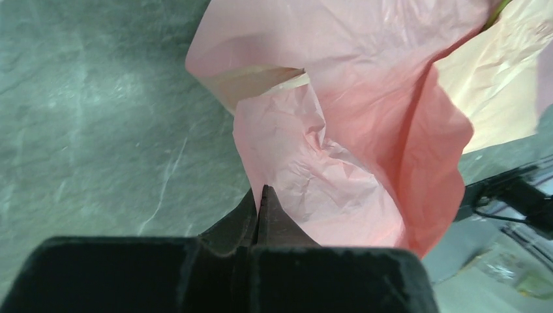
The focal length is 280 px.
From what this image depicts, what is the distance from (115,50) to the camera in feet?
0.526

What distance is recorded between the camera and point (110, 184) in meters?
0.209

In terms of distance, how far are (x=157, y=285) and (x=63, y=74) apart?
0.175 metres

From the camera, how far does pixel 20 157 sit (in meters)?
0.172

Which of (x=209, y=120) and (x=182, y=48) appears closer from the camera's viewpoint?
(x=182, y=48)

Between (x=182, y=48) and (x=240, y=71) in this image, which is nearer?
(x=182, y=48)

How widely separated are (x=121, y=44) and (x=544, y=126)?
69.1 cm

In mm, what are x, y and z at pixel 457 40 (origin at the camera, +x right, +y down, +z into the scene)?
(171, -111, 262)

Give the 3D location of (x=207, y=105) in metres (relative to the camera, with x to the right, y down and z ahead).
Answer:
(-0.050, -0.039, 0.205)

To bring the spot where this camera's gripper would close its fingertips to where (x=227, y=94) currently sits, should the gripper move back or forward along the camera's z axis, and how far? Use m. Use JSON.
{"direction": "forward", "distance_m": 0.054}

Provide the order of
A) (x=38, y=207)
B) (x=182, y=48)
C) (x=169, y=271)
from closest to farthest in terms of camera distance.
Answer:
(x=169, y=271) < (x=182, y=48) < (x=38, y=207)

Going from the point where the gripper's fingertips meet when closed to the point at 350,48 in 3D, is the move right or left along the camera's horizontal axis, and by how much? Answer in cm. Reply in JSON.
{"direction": "right", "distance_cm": 6.5}

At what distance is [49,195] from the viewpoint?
0.194 metres

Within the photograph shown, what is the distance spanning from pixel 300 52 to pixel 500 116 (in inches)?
14.21

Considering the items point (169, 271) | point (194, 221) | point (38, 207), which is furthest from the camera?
point (194, 221)

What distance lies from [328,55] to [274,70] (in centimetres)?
4.6

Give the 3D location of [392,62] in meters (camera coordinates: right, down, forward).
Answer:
(0.103, -0.084, 0.247)

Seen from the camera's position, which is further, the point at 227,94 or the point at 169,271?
the point at 227,94

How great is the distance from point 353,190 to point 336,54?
107 millimetres

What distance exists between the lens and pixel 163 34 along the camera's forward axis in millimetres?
166

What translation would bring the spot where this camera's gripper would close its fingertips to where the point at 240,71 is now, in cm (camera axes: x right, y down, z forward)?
(-1.8, -7.8, 4.7)

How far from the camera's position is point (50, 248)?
33 mm

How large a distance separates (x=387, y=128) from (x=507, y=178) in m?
0.484

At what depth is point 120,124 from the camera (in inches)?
7.33

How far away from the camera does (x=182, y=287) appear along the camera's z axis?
0.032m

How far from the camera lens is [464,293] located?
39.89 inches

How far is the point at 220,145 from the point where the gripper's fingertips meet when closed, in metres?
0.095
